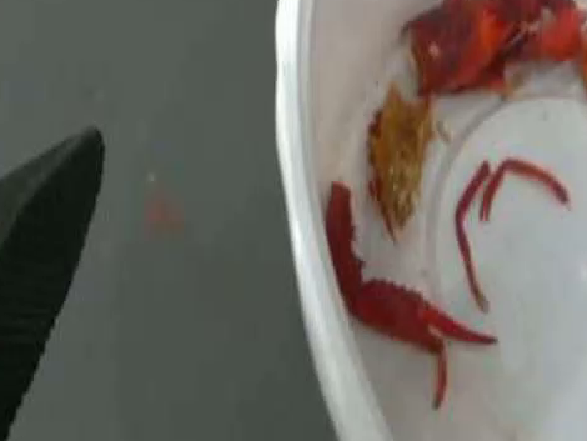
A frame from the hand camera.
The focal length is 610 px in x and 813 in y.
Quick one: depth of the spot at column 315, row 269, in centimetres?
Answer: 11.3 centimeters
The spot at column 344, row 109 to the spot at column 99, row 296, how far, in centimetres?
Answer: 9.3 centimeters
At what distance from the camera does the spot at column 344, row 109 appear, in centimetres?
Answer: 20.8 centimeters
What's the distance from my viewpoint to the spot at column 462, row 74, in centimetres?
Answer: 21.7 centimeters
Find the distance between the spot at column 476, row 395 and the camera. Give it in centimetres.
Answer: 20.1 centimeters
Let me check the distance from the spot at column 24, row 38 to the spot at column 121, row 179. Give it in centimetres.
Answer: 5.9 centimeters
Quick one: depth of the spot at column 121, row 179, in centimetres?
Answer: 21.3 centimeters
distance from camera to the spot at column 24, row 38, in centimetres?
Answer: 22.6 centimeters
